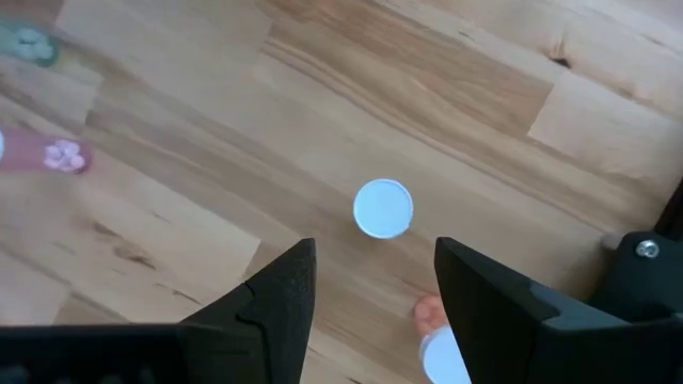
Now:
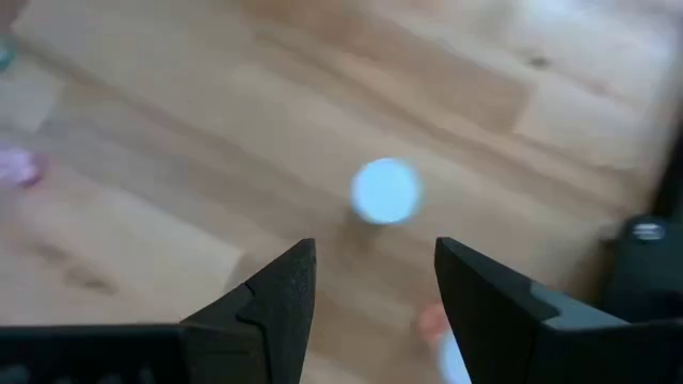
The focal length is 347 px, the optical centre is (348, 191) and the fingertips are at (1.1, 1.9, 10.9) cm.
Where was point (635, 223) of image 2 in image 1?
[635, 239]
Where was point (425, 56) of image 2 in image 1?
[442, 53]
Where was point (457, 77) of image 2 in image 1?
[474, 77]
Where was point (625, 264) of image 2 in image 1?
[617, 276]
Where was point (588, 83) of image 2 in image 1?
[615, 86]
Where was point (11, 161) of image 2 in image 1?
[64, 151]
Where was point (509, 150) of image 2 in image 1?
[520, 155]
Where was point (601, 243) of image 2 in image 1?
[601, 250]
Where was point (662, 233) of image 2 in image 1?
[656, 250]
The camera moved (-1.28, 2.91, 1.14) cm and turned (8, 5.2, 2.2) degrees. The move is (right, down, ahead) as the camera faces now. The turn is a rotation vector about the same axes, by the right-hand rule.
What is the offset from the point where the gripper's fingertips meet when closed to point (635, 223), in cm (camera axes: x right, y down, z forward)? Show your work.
In image 1: (635, 239)
Lens distortion: small
Without the rotation = (635, 239) rotated by (-8, -5.2, -2.2) degrees = (594, 274)
Parallax in y = 274 - 223 = 51 px
Pixels from centre = 274 - 191 = 83 px
Depth = (focal length · move down - pixels from centre · move ahead) / parallax = (347 · 2.91 - 83 · 1.14) / 51 = (1009.77 - 94.62) / 51 = 915.15 / 51 = 17.9 cm
Right of the camera ≈ 15.0 cm
Down from the camera ≈ 1.7 cm
From the fingertips = (right, down, depth) - fingertips = (15.0, 1.7, 17.9) - (1.1, 1.9, 10.9) = (13.9, -0.2, 7.0) cm
Between the fingers? no
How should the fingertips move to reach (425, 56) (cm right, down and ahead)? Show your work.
In image 1: (442, 53)
Lens distortion: small
Without the rotation = (442, 53) rotated by (-8, -5.2, -2.2) degrees = (401, 106)
Parallax in y = 106 - 56 = 50 px
Pixels from centre = 106 - 191 = -85 px
Depth = (focal length · move down - pixels from centre · move ahead) / parallax = (347 · 2.91 - (-85) · 1.14) / 50 = (1009.77 - (-96.9)) / 50 = 1106.67 / 50 = 22.1 cm
Right of the camera ≈ 4.9 cm
Down from the camera ≈ -8.8 cm
From the fingertips = (right, down, depth) - fingertips = (4.9, -8.8, 22.1) - (1.1, 1.9, 10.9) = (3.8, -10.7, 11.2) cm
Between the fingers? no
